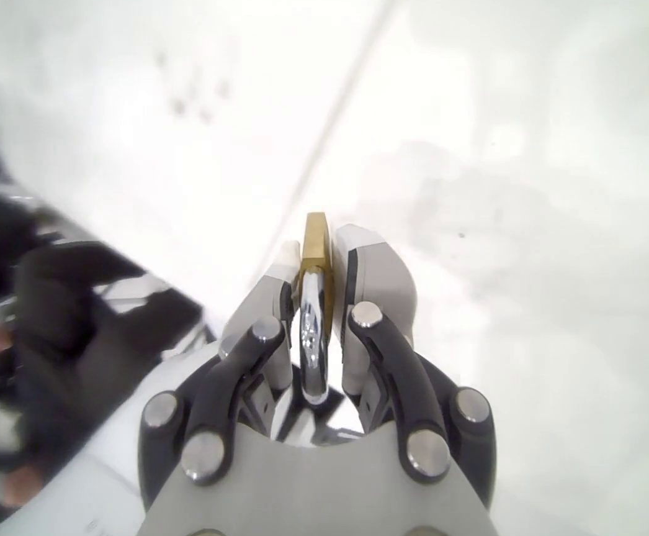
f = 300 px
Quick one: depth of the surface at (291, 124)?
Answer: It's about 181 mm away.
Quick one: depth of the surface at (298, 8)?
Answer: It's about 147 mm away.
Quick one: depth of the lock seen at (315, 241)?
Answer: It's about 106 mm away.
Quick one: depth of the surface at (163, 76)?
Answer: It's about 203 mm away.
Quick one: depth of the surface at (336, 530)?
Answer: It's about 51 mm away.
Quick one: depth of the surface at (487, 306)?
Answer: It's about 185 mm away.
